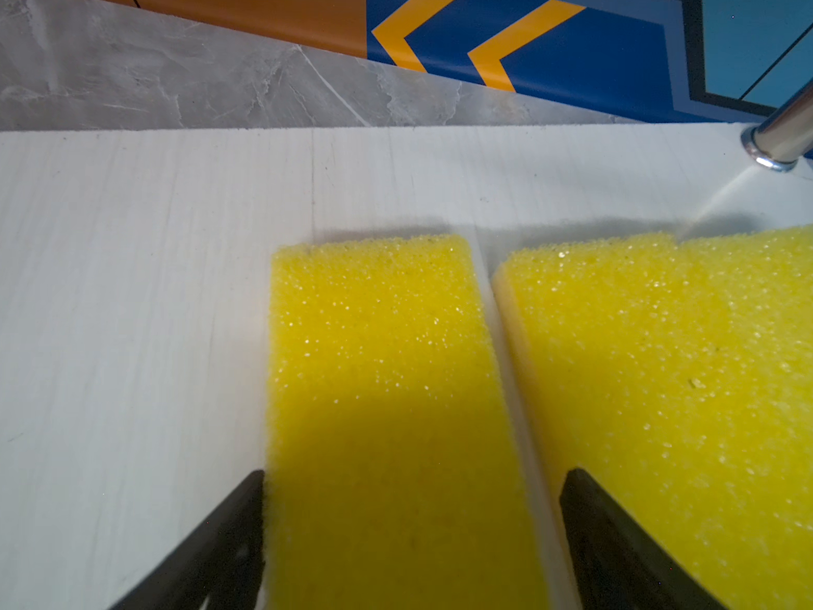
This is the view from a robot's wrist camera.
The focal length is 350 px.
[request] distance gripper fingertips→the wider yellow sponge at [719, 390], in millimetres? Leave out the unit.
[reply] 99
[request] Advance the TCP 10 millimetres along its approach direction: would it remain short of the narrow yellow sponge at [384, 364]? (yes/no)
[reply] yes
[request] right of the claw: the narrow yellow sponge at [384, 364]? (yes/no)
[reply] no
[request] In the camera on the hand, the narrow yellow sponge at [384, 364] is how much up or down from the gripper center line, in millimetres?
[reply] 22 up
